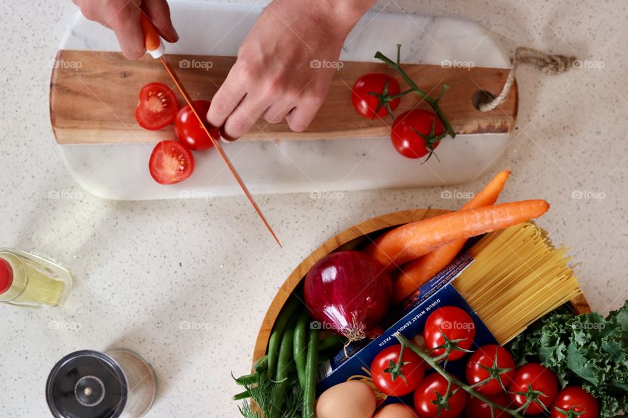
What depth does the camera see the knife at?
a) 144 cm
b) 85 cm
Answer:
b) 85 cm
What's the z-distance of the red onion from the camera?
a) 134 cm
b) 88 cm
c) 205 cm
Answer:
b) 88 cm
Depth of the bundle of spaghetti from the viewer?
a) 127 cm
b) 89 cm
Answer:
b) 89 cm
